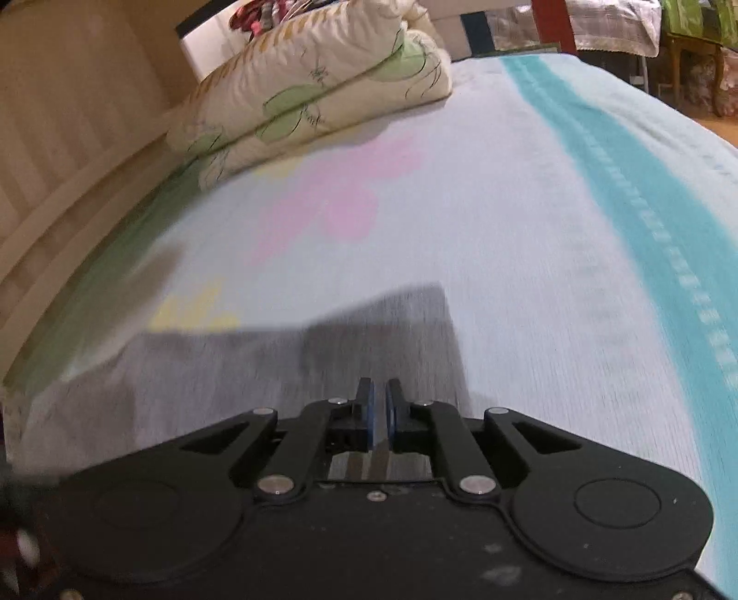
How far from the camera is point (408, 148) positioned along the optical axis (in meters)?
0.459

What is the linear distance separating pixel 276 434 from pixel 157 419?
224 millimetres

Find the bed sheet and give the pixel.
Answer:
(508, 231)

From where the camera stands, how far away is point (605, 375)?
0.159 m

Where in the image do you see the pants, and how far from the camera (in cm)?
(370, 331), 24.1 cm

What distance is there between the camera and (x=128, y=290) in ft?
1.701

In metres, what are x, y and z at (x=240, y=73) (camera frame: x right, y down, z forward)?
(-0.294, -0.515, 0.566)

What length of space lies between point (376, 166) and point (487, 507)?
46.3 centimetres

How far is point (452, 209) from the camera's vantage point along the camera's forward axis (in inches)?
12.43

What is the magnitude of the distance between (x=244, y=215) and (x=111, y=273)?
1.467 ft

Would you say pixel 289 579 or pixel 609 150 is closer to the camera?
pixel 289 579

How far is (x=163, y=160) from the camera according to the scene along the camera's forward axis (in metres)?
0.931

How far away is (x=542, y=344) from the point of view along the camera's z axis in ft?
0.621

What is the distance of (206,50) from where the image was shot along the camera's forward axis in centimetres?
109.6

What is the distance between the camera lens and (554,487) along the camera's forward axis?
52mm

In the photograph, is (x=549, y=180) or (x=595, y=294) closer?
(x=595, y=294)

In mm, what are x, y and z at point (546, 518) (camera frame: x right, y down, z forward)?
(29, 35, 45)

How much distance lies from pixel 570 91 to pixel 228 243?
633 mm

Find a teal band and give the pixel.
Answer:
(646, 208)

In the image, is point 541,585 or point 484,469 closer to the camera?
point 541,585
